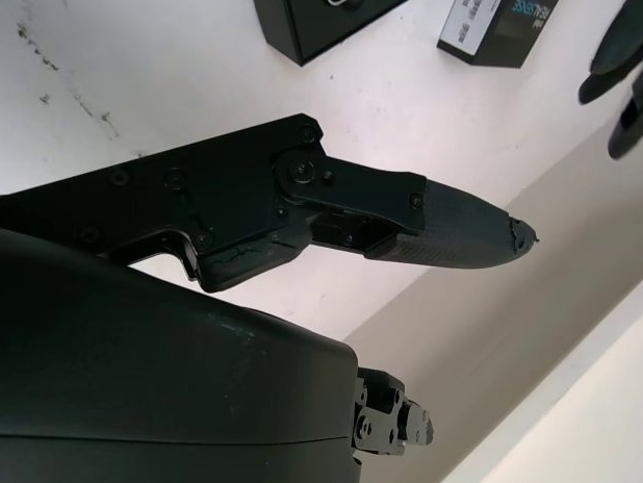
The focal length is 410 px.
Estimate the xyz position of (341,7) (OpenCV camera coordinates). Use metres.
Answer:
(0.011, -0.126, 0.220)

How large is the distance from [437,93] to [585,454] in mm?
734

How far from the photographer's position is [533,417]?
66.5cm

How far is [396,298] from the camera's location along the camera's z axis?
28.41 inches

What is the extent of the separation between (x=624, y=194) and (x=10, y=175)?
1222 millimetres

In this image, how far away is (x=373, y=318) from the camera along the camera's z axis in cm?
69.4

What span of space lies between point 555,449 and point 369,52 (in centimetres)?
75.9

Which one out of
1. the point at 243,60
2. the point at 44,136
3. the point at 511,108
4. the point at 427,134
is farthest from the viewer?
the point at 511,108

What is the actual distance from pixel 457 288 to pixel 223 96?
69.3 centimetres

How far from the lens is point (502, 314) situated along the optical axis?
0.905 metres

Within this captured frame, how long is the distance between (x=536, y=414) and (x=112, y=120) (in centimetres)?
73.7

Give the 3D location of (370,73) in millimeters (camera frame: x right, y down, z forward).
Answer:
(39, -134, 324)

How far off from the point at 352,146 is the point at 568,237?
0.829 m

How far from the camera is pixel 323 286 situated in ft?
1.630

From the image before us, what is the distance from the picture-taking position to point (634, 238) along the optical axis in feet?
3.194

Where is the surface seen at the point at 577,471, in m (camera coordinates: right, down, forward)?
(0.470, 0.421, 0.730)

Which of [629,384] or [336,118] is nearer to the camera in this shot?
[336,118]

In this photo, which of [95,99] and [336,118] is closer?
[95,99]

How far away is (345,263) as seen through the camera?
1.644ft

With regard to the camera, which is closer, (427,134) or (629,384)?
(427,134)

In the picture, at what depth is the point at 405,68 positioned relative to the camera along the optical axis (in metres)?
0.345

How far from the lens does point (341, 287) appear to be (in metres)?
0.535

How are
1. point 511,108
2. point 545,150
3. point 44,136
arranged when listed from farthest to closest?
point 545,150
point 511,108
point 44,136
